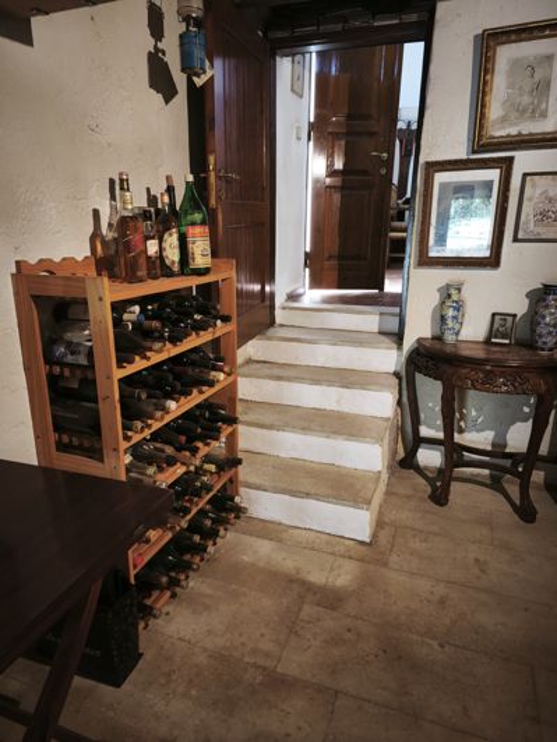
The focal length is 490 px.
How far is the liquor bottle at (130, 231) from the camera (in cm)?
154.6
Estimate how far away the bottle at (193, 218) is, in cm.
184.6
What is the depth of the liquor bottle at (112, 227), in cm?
162.9
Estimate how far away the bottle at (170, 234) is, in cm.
176.4
